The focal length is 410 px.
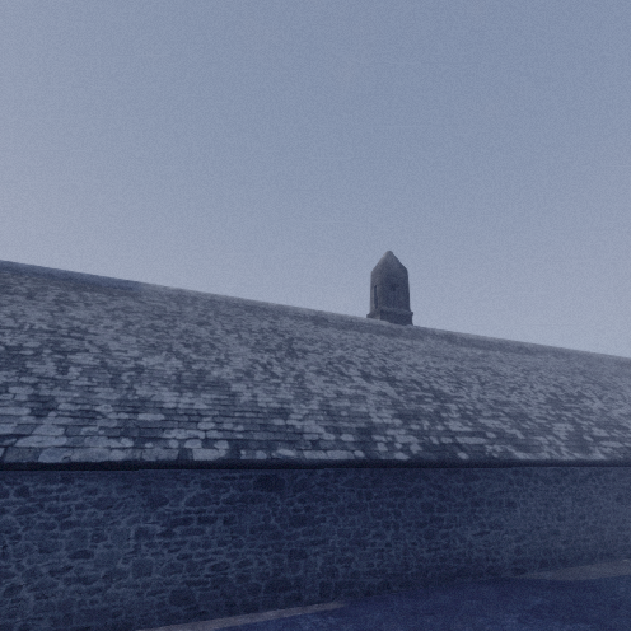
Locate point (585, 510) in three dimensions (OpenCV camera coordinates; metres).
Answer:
(8.40, 6.09, 12.02)

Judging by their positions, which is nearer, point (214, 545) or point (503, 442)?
point (214, 545)

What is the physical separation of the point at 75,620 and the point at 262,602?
3285mm

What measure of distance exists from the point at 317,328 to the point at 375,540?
8.73m

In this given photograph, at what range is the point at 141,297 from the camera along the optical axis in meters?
15.1

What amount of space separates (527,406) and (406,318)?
6.82 meters

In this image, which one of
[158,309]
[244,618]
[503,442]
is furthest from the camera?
[158,309]

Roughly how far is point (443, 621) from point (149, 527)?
5.95m

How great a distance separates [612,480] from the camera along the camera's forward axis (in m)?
12.8

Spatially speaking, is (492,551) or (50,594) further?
(492,551)

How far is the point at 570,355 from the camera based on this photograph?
22640mm

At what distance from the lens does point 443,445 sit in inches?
443

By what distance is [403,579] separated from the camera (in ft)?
31.3

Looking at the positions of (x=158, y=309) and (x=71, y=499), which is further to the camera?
(x=158, y=309)

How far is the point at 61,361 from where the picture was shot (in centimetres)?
1051

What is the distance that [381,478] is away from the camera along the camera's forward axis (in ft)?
33.1

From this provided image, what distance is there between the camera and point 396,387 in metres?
13.7

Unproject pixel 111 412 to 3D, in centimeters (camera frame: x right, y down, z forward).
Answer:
(-444, 216, 935)

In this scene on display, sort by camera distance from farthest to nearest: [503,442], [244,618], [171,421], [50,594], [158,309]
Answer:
1. [158,309]
2. [503,442]
3. [171,421]
4. [244,618]
5. [50,594]

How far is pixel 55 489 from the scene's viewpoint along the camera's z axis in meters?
7.92

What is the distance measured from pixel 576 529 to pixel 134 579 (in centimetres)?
1194

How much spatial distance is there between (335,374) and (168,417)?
18.1 feet

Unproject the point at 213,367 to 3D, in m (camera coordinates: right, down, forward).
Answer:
(-2.88, 1.50, 11.95)
